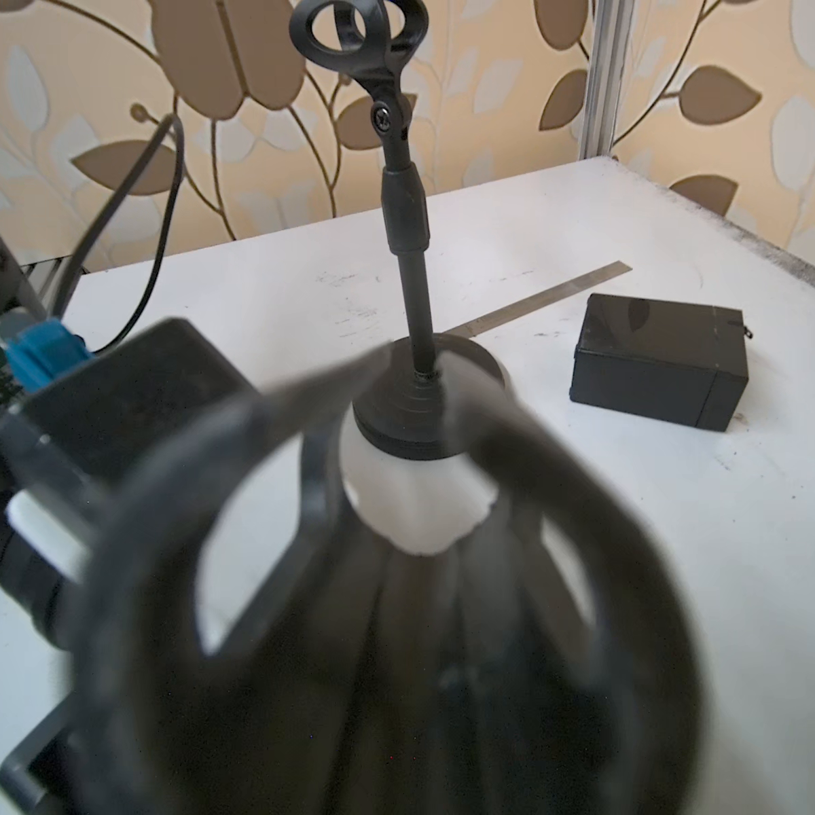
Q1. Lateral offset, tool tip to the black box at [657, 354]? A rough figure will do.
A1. To be in line with the black box at [657, 354], the fingertips should slide 6 in right.

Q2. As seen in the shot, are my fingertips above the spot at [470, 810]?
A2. Yes.

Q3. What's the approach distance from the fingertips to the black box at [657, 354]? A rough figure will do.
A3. The approach-axis offset between the TCP and the black box at [657, 354] is 8 in.

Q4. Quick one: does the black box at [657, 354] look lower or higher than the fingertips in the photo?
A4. The black box at [657, 354] is higher in the photo.

